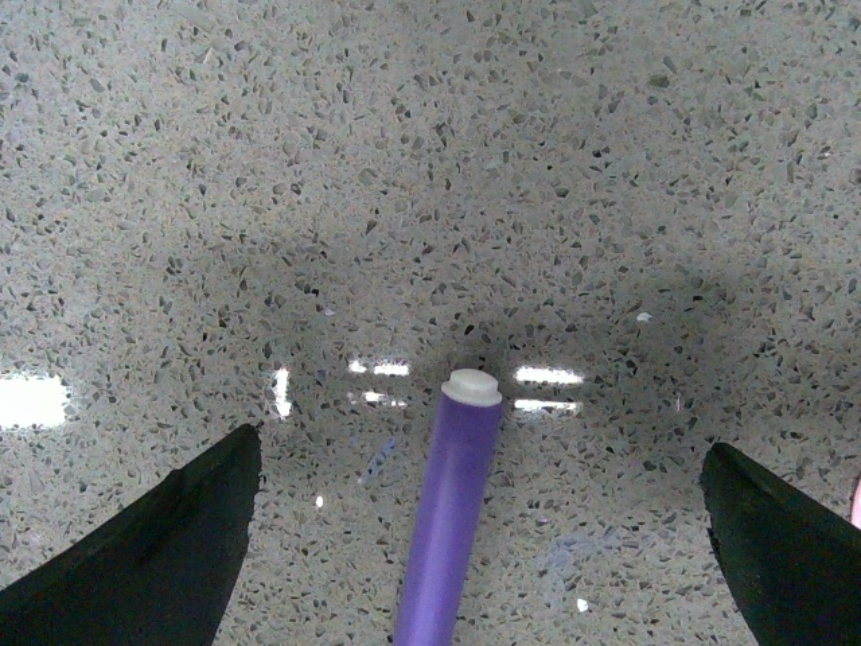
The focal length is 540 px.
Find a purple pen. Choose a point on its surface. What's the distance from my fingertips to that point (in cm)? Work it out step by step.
Where the fingertips would meet: at (477, 444), depth ~ 10.2 cm
Purple pen: at (451, 512), depth ~ 12.7 cm
Ahead = object depth - fingertip depth = 12.7 - 10.2 = 2.5 cm
Right of the fingertips ~ -0.4 cm
Down from the fingertips ~ 2.1 cm
Straight-line distance = sqrt(ahead**2 + right**2 + down**2) = sqrt(2.5**2 + (-0.4)**2 + 2.1**2) = 3.3 cm
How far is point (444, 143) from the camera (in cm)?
12.5
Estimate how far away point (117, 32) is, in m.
0.125
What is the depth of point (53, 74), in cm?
12.7
